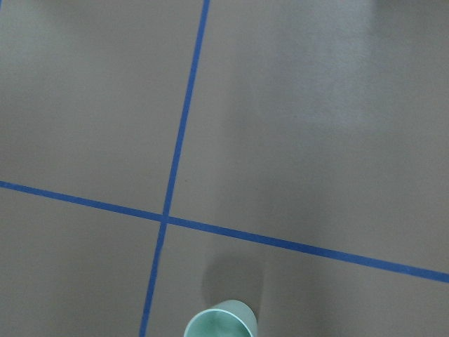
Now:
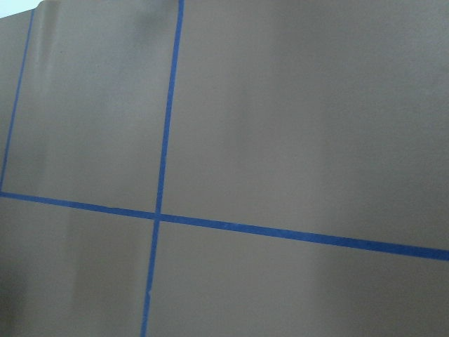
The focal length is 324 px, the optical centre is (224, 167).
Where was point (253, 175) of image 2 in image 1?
[36, 151]
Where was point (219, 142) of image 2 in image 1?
[16, 121]
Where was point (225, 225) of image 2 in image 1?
[10, 187]
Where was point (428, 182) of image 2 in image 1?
[139, 166]
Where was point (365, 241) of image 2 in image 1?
[97, 204]
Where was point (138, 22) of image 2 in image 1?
out of view
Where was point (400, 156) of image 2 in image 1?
[128, 148]
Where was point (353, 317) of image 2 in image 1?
[82, 255]
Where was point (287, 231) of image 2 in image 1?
[52, 194]
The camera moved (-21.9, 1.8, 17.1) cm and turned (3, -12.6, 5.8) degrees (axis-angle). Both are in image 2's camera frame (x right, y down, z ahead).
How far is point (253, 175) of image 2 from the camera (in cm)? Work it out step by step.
In image 1: (36, 151)
Lens distortion: small
Without the rotation = (36, 151) rotated by (-3, 12.6, -5.8) degrees = (122, 183)
Shift in x = 122 - 253 = -131 px
Pixels from centre = 122 - 224 = -102 px
Depth = (focal length * move right - pixels from centre * move ahead) / shift = (324 * (-21.9) - (-102) * 17.1) / (-131) = (-7095.6 - (-1744.2)) / (-131) = -5351.4 / (-131) = 40.9 cm
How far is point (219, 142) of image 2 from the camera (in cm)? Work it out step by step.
In image 1: (16, 121)
Lens distortion: small
Without the rotation = (16, 121) rotated by (-3, 12.6, -5.8) degrees = (104, 158)
Shift in x = 104 - 219 = -115 px
Pixels from centre = 104 - 224 = -120 px
Depth = (focal length * move right - pixels from centre * move ahead) / shift = (324 * (-21.9) - (-120) * 17.1) / (-115) = (-7095.6 - (-2052)) / (-115) = -5043.6 / (-115) = 43.9 cm
